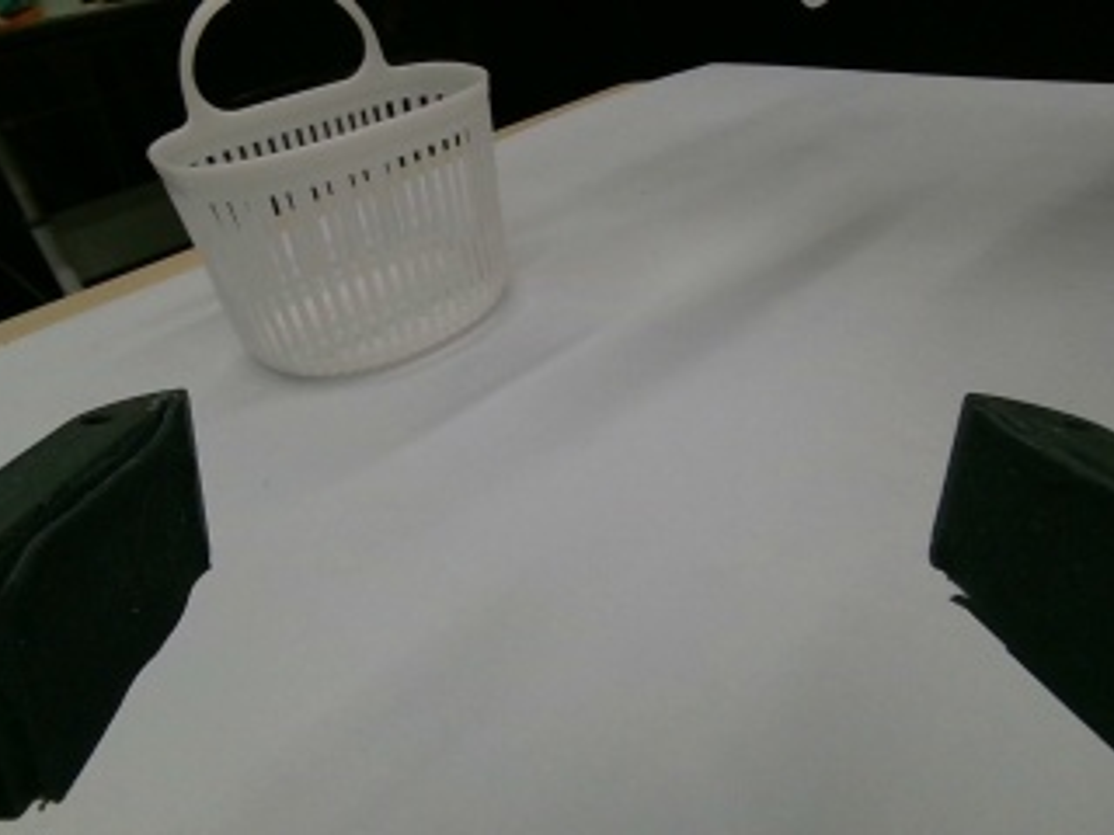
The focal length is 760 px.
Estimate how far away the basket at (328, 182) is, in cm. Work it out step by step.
Physical size: about 12.3 cm
Opposite edges: (173, 198), (492, 163)
Size in pixels = sqrt((492 - 173)^2 + (198 - 163)^2) = 321 px
Distance from the camera = focal length * physical size / size in pixels = 760 * 12.3 / 321 = 29.1 cm
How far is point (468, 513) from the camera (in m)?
0.240
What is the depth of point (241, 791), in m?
0.172
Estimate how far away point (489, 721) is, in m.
0.179
